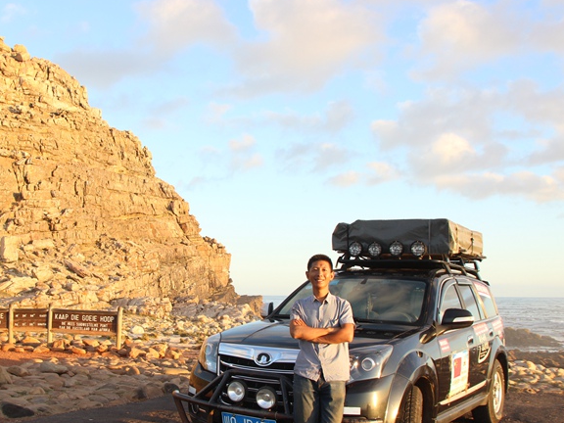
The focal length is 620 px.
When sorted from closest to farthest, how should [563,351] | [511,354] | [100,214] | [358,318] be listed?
[358,318] → [511,354] → [563,351] → [100,214]

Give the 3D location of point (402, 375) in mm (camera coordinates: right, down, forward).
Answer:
(973, 1323, 4971)

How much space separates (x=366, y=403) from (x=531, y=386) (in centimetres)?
934

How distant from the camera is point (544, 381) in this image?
45.1ft

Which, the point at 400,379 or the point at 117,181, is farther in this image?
the point at 117,181

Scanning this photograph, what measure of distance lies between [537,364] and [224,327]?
578 inches

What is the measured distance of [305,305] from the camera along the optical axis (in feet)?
15.3

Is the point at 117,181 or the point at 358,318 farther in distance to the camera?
the point at 117,181

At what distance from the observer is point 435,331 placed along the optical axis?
5762 mm

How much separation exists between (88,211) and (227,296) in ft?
43.7

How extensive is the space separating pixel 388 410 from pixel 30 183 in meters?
45.6

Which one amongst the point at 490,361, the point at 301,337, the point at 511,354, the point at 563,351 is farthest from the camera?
the point at 563,351

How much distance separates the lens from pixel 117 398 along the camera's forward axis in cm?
919

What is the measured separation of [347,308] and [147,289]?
39.9m

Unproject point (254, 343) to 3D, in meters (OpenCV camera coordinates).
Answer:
(-0.24, 1.13, 5.23)

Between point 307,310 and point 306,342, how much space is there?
0.25 metres

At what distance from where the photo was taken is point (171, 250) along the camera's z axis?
49.5 meters

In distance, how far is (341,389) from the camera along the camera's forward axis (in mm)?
4421

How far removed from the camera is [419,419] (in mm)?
5078

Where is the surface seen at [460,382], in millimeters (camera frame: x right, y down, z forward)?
(1821, 1746, 6319)

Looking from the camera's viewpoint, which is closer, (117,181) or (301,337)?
(301,337)

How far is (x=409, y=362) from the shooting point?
5.13m

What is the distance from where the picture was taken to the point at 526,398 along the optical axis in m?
10.1
